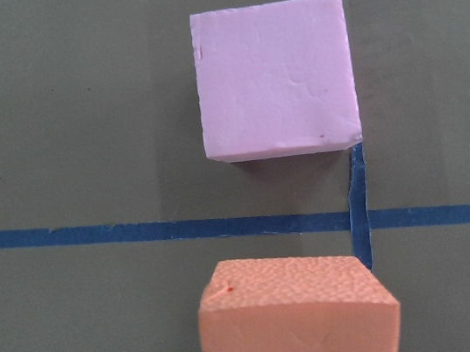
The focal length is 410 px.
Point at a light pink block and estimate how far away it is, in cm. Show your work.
Position in the image: (276, 87)
Endpoints: (198, 91), (351, 69)
Apparent size = sqrt((351 - 198)^2 + (91 - 69)^2) = 155 px
Real size ≈ 6.2 cm
Distance from the camera = focal length * real size / apparent size = 410 * 6.2 / 155 = 16.4 cm
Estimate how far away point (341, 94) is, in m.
0.160
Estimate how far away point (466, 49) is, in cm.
21.7
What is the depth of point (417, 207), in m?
0.211
